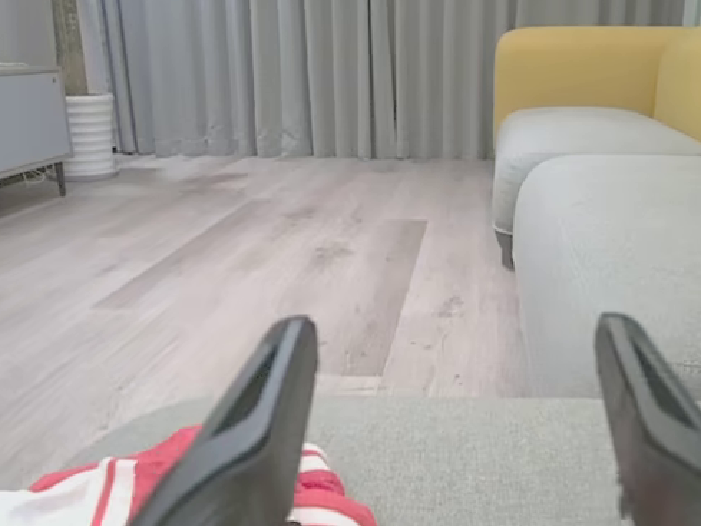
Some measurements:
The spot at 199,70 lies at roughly 3.90 m from the camera.
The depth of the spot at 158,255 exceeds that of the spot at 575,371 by 1.48 m.
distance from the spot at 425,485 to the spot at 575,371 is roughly 0.37 m
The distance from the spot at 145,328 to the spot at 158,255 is 0.58 m.
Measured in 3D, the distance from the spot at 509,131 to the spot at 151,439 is 2.01 m.
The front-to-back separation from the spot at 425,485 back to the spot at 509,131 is 1.92 m.
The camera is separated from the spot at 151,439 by 0.47 m.
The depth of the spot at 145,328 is 1.61 m.
